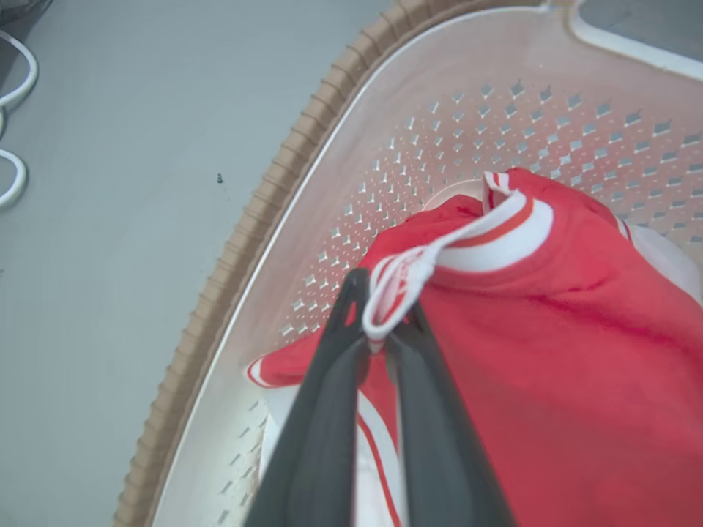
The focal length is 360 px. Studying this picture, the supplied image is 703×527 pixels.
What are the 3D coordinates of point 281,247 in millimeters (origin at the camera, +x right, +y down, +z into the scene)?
(-28, -7, 149)

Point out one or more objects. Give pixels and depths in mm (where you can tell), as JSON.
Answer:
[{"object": "clothing", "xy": [563, 351]}, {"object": "floor", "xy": [102, 220], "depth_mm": 350}, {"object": "basket", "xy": [578, 124], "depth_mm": 152}]

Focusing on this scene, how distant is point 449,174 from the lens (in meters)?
0.213

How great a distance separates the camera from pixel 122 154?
1.155 feet

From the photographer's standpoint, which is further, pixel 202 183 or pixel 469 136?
pixel 202 183

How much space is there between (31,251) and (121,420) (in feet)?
0.630

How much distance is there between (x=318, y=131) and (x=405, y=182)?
3.24 inches

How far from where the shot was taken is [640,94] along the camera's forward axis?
0.123 meters

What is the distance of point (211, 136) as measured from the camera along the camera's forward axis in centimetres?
32.9

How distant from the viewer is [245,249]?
135mm

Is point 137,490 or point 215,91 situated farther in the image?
point 215,91

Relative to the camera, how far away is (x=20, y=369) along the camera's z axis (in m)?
0.357

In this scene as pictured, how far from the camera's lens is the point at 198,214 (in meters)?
0.323

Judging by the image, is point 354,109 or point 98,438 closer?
point 354,109

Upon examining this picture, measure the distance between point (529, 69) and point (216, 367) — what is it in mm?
172

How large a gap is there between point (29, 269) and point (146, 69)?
22.5 centimetres

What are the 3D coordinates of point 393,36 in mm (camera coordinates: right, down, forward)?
(15, -82, 125)

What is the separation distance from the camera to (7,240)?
0.378m
